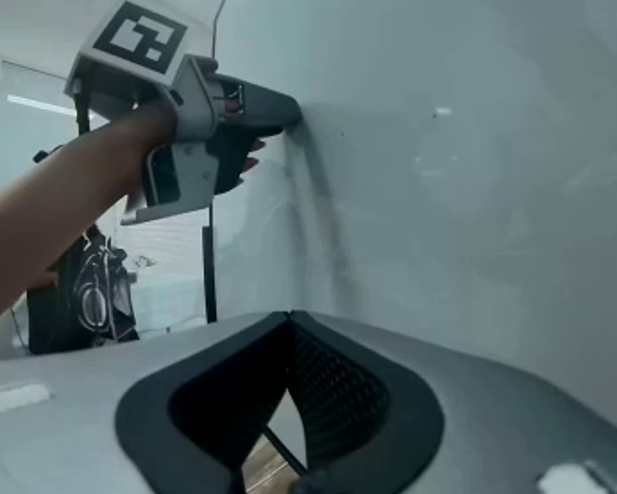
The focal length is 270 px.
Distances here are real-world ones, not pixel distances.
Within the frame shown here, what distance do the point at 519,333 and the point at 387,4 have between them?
0.691 ft

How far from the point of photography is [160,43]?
126 mm

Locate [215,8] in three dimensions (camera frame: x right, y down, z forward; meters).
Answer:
(-0.880, -2.227, 1.825)

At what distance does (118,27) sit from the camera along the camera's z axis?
0.11m

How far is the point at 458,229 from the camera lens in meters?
0.13

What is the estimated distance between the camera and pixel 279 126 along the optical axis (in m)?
0.23

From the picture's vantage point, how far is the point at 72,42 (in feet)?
4.25

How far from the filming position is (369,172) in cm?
17.7

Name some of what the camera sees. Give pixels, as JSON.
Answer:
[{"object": "board", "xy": [571, 85]}]

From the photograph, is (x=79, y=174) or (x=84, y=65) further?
(x=79, y=174)

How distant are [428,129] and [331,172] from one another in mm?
90

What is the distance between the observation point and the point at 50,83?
1.30 meters

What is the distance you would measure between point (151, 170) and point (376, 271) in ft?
0.54

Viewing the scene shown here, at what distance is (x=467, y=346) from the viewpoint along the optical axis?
0.13 meters

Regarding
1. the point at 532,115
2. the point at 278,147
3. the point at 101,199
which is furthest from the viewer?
the point at 278,147

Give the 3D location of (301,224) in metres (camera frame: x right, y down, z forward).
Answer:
(-0.007, -0.021, 0.256)

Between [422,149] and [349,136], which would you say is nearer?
[422,149]

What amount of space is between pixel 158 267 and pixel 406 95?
2499 mm
